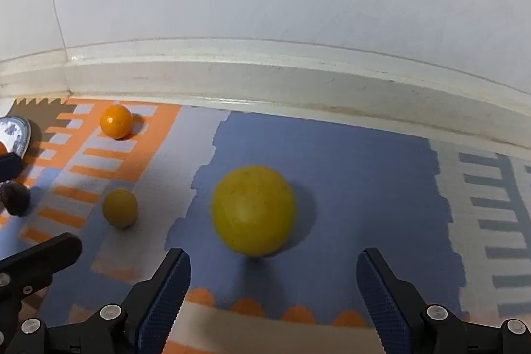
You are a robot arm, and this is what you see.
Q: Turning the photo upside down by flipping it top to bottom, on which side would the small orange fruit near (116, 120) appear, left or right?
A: left
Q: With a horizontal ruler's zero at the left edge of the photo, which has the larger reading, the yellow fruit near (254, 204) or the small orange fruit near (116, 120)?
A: the yellow fruit
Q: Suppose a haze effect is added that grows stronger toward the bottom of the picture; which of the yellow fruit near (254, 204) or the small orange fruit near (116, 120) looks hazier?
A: the yellow fruit
